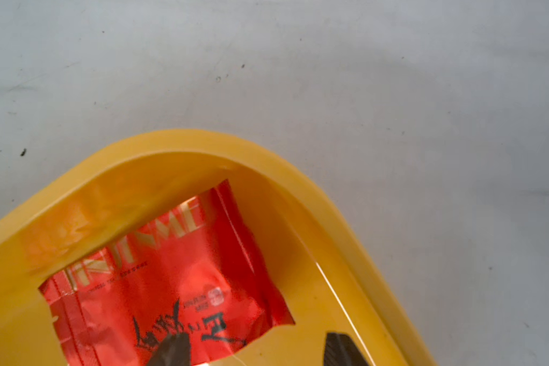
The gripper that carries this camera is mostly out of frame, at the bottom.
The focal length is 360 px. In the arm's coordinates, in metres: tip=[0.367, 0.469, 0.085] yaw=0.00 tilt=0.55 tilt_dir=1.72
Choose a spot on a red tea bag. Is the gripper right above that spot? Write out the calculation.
Red tea bag: at (196, 302)
Spot straight below the gripper: (271, 307)
Gap right in the image ≈ -0.026 m
Gap up in the image ≈ 0.001 m
Image right, in the arm's axes = (cos(yaw), sin(yaw)) = (cos(0.00), sin(0.00)) = (1.000, 0.000)
Image up, in the arm's axes = (-sin(yaw), cos(yaw)) = (0.000, 1.000)
Move = gap right * image right + gap up * image up = -0.026 * (1.000, 0.000) + 0.001 * (0.000, 1.000) = (-0.026, 0.001) m
New position = tip + move = (0.367, 0.469) + (-0.026, 0.001) = (0.341, 0.470) m
Length of the move = sqrt((-0.026)^2 + 0.001^2) = 0.026 m
Lined up (within 0.02 m)? 0.026 >= 0.02, so no
